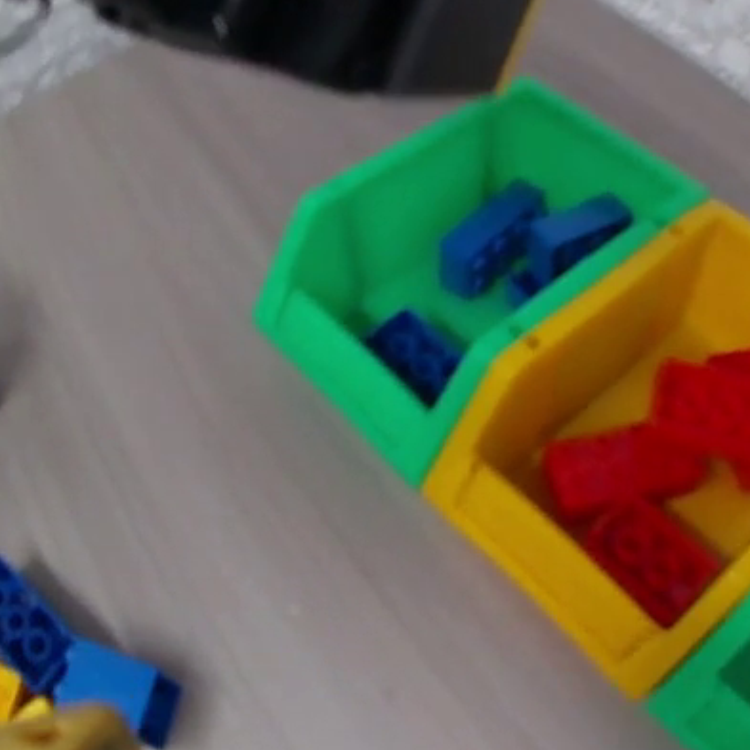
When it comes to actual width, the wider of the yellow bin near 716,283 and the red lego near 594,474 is the yellow bin.
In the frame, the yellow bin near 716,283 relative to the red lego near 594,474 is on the right.
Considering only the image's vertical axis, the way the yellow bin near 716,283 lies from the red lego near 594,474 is up.
